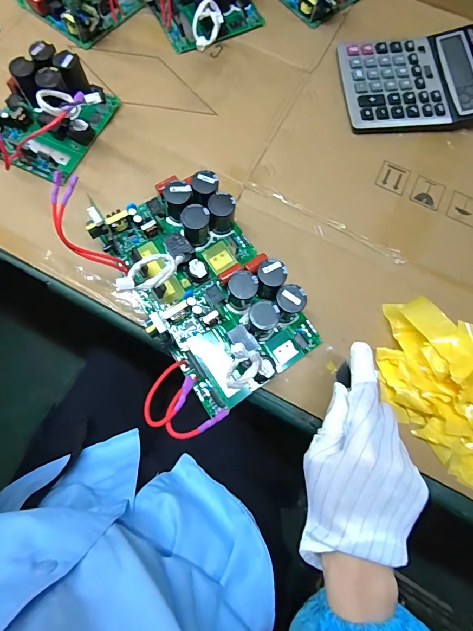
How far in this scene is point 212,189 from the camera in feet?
1.26

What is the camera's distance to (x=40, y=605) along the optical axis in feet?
0.71

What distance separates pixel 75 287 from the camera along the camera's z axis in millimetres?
405

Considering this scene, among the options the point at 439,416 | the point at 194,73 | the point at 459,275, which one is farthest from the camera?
the point at 194,73

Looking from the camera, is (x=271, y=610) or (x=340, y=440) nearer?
(x=340, y=440)

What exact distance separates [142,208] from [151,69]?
0.723 ft

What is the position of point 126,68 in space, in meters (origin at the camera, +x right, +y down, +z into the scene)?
(-0.149, -0.335, 0.471)

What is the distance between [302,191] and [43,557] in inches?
16.02

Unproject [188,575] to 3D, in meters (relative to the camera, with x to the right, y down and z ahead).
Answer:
(-0.041, 0.221, 0.348)

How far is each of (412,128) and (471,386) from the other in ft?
1.07

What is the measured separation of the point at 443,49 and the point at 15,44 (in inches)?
23.01

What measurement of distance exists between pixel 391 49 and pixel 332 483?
1.759 ft

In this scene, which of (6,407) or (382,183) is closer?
(382,183)

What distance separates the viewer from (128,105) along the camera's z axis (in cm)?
45.6

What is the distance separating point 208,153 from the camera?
443 millimetres

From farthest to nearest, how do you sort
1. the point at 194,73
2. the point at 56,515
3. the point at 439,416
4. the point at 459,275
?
the point at 194,73, the point at 459,275, the point at 439,416, the point at 56,515

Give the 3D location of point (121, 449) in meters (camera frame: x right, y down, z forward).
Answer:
(-0.146, 0.166, 0.496)

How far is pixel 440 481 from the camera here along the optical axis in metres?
0.38

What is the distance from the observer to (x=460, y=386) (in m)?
0.35

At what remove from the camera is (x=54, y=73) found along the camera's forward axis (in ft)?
1.29

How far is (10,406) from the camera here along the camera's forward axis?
3.473ft

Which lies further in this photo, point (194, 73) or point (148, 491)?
point (194, 73)
